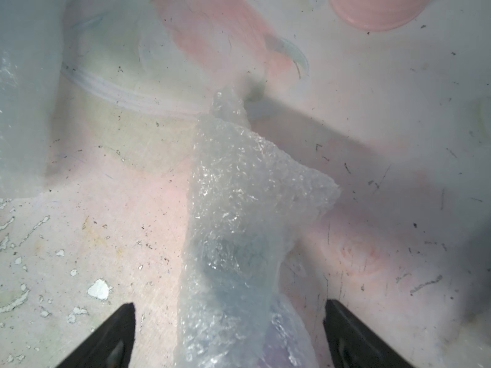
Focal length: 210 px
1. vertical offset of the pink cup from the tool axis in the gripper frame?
up by 0.139 meters
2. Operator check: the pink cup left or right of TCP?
right
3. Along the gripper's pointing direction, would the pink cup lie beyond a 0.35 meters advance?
no
